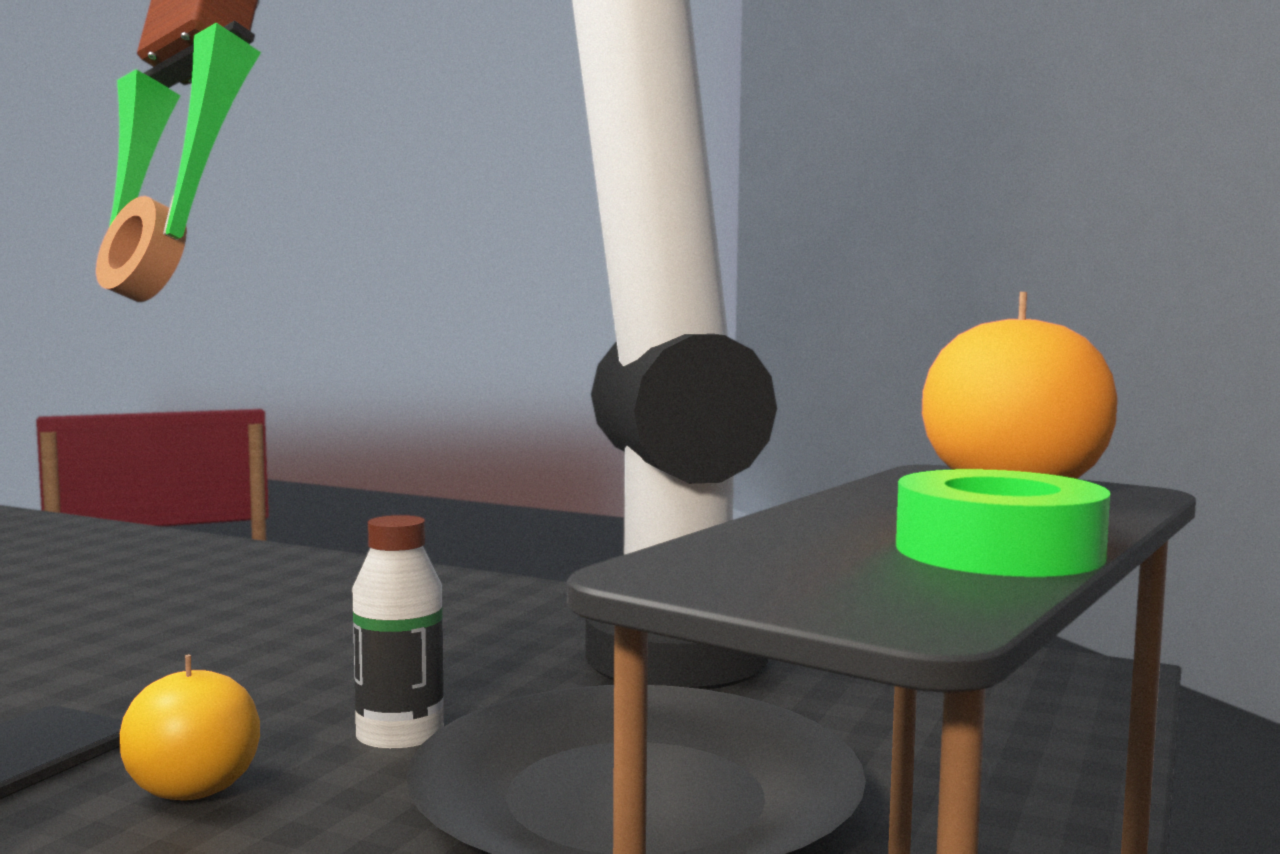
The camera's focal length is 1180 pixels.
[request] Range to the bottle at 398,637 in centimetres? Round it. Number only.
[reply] 62
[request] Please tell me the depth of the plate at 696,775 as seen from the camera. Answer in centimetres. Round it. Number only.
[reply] 59
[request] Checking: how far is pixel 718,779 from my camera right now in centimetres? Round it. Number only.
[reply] 59
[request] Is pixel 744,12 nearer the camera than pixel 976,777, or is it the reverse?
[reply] pixel 976,777
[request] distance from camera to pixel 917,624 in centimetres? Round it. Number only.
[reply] 27
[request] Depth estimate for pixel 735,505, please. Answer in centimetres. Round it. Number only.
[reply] 575
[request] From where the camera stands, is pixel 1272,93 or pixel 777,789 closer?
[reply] pixel 777,789
